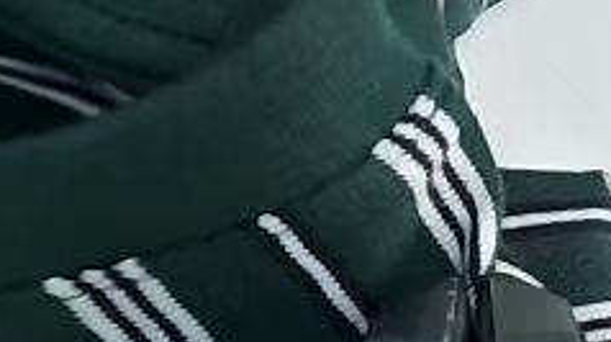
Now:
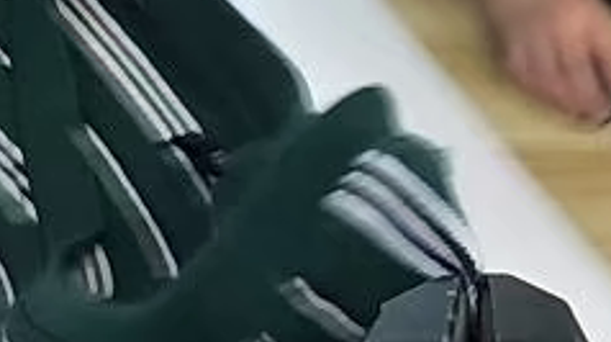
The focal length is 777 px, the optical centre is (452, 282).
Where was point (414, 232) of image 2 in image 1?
moved
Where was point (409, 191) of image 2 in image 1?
moved
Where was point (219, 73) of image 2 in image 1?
moved
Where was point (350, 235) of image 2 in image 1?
moved
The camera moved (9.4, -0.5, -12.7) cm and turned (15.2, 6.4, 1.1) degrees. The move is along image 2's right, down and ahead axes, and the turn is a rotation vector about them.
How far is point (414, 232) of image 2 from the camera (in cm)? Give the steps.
Match in image 1: it moved, so can't triangulate
Estimated depth ~ 10.7 cm
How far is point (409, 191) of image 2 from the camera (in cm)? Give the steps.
Match in image 1: it moved, so can't triangulate
Estimated depth ~ 10.7 cm
